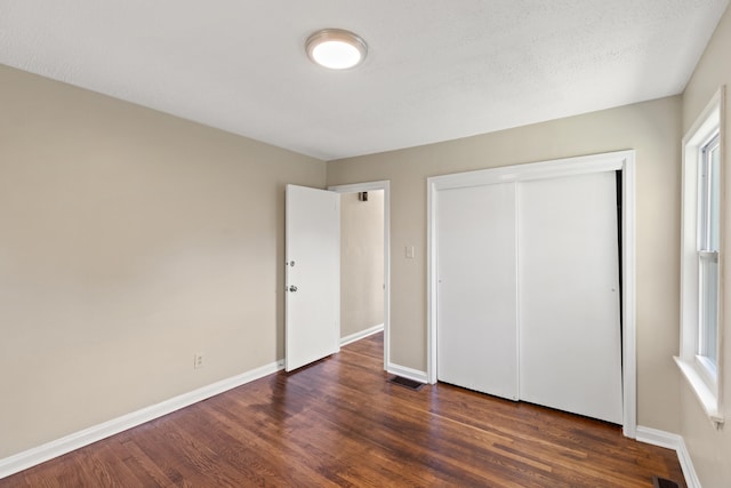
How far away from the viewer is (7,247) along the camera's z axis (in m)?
1.96

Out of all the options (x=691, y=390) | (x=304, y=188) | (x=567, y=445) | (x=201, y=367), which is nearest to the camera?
(x=691, y=390)

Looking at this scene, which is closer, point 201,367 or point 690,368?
point 690,368

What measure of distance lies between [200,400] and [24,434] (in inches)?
42.4

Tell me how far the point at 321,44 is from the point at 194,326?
7.87 ft

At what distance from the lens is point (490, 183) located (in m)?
2.99

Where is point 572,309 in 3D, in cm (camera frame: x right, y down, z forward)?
(161, 51, 263)

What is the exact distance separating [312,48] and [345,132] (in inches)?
52.6

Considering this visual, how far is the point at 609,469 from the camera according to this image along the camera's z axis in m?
2.03

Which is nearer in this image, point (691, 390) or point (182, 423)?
point (691, 390)

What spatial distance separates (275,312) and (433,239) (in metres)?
1.79

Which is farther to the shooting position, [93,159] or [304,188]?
[304,188]

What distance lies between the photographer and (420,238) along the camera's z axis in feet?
11.0

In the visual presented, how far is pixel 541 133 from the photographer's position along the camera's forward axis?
2.74m

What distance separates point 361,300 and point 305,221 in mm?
1716

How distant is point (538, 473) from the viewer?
200 cm

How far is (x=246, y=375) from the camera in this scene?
324 cm

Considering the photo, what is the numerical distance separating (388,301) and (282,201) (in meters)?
1.54

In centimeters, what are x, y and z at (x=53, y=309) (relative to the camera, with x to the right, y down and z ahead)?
(-196, 41, 212)

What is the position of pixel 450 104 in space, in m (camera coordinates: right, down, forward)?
(0.61, -0.99, 2.41)

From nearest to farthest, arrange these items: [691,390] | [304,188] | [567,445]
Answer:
[691,390], [567,445], [304,188]

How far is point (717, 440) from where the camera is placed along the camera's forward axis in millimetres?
1502

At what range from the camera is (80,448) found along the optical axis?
7.25 feet
